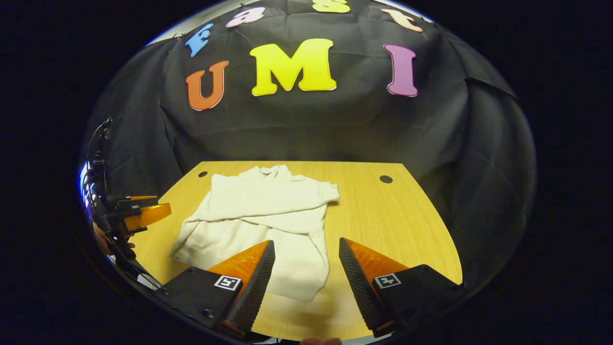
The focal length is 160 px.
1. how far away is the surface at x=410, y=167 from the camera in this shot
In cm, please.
~67.0 centimeters
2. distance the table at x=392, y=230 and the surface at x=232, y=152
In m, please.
~0.815 meters
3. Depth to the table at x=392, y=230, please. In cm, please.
~33.4 centimeters
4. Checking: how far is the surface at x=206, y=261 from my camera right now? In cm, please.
~24.8 centimeters
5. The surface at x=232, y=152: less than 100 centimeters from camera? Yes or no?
yes
